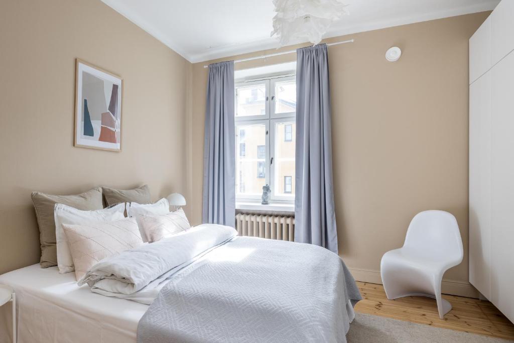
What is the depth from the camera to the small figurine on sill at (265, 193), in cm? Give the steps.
Edges: (267, 184), (265, 204)
True size parallel to the image plane ~ 26.9 cm
Apparent size = sqrt((267 - 265)**2 + (204 - 184)**2) = 20 px
Focal length ~ 270 px
Distance = focal length * true size / apparent size = 270 * 26.9 / 20 = 363.1 cm
